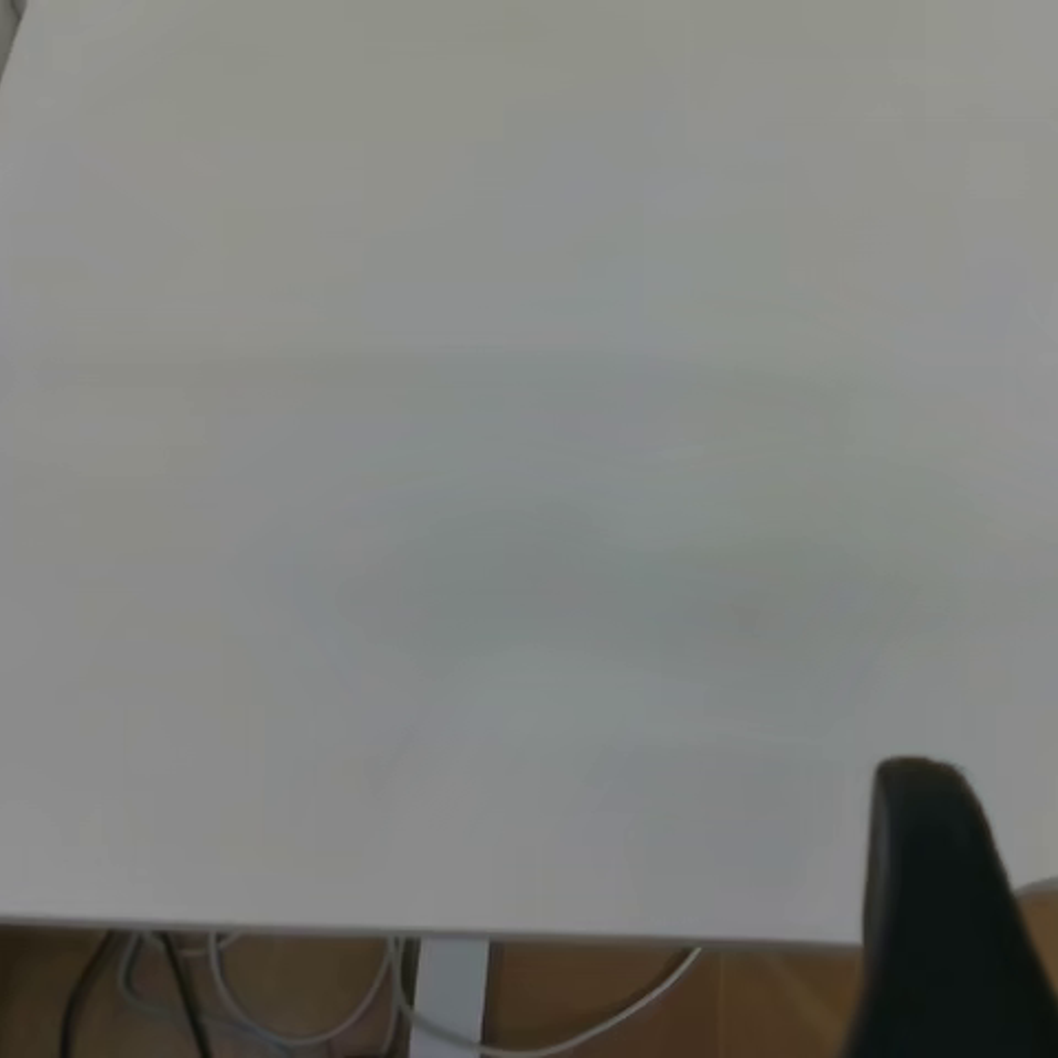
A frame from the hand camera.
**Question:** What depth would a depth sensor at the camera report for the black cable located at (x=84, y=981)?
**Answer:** about 164 cm

